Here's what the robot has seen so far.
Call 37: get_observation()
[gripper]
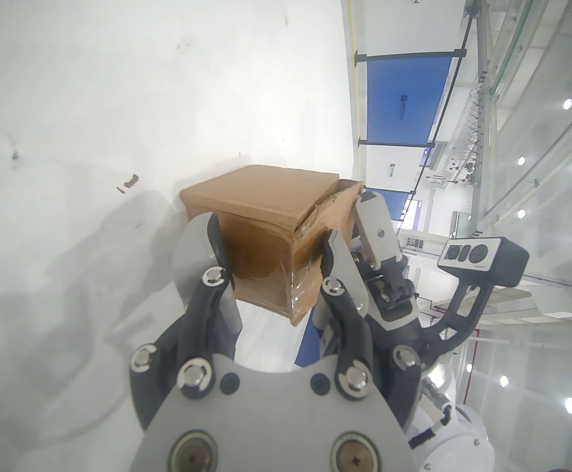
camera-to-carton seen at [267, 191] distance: 12.8 cm.
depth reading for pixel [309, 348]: 53.4 cm.
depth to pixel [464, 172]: 601.3 cm.
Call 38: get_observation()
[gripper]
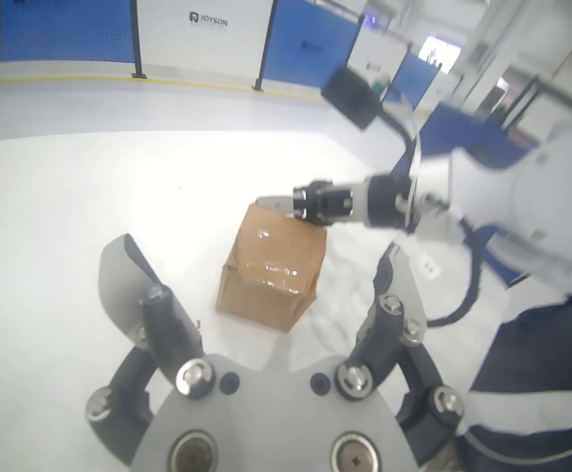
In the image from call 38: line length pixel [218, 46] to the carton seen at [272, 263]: 311.3 cm.
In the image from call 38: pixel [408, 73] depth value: 386.0 cm.
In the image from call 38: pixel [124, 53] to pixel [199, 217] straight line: 288.3 cm.
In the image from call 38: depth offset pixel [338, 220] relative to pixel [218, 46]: -210.1 cm.
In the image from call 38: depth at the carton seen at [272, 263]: 17.4 cm.
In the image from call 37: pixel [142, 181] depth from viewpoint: 11.3 cm.
